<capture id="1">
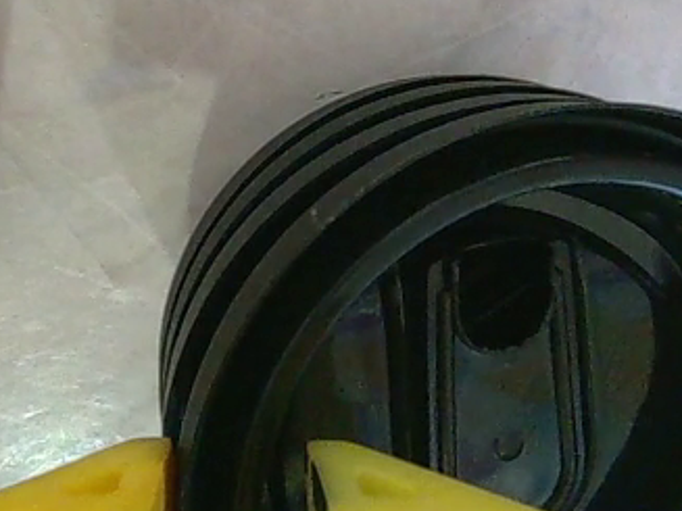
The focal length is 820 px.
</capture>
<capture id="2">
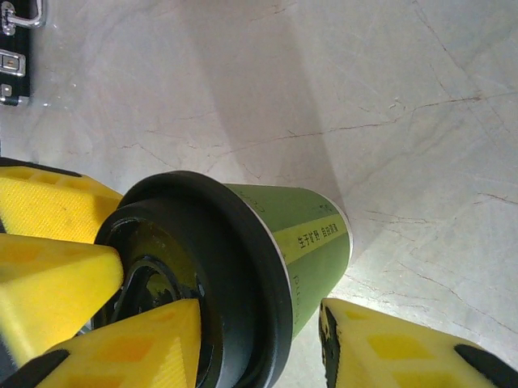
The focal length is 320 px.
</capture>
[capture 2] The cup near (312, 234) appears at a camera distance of 13.2 cm.
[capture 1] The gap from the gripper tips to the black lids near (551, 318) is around 5.2 cm.
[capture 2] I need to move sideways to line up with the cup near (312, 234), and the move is 2.2 cm to the right.
